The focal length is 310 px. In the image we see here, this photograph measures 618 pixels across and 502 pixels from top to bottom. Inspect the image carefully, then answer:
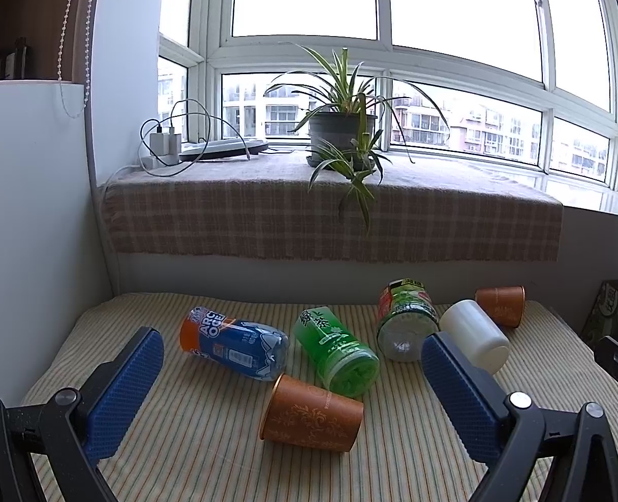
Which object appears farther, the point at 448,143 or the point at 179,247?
the point at 448,143

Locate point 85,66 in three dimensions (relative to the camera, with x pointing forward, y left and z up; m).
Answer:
(0.370, 0.386, 0.324)

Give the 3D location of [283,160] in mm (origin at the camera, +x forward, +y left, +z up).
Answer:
(701, 58, 209)

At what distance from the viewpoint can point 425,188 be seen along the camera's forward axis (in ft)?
1.612

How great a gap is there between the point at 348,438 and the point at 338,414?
0.082ft

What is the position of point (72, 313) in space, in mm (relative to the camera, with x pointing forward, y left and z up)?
(422, 407, -112)

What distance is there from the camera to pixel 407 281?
0.433 m

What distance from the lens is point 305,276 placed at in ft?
1.782

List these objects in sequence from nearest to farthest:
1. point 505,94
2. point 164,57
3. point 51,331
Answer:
1. point 51,331
2. point 164,57
3. point 505,94

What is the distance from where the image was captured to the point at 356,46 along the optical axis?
102.6cm

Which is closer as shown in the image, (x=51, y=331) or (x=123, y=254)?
(x=51, y=331)

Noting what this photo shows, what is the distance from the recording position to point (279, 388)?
0.256 metres

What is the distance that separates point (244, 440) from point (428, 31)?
58.06 inches

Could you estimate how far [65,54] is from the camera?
34.0 centimetres

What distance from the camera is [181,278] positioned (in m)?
0.542

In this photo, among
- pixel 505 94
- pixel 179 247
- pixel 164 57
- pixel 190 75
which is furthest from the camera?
pixel 505 94

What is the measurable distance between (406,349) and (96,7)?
2.506 feet

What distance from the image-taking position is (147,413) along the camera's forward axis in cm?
27.5

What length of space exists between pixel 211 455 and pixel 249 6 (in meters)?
1.380

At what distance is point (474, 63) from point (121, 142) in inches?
53.96

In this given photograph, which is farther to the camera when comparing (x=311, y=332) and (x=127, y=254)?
(x=127, y=254)

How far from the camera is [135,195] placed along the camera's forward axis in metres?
0.480

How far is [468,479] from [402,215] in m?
0.401
